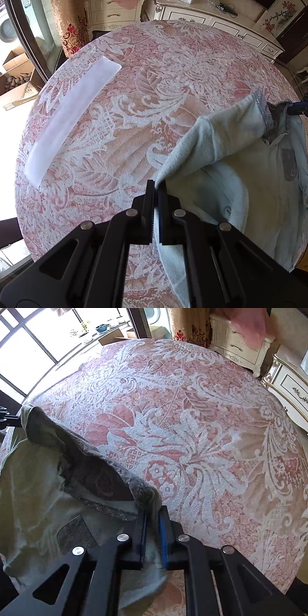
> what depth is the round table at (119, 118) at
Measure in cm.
15.9 centimeters.
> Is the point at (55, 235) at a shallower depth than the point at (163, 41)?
Yes.
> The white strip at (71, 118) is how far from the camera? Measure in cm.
14.9 centimeters.
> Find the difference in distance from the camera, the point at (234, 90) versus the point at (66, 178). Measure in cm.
6.1 centimeters.
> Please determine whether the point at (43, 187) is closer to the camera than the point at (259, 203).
Yes.
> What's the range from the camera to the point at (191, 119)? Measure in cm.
17.3 centimeters.
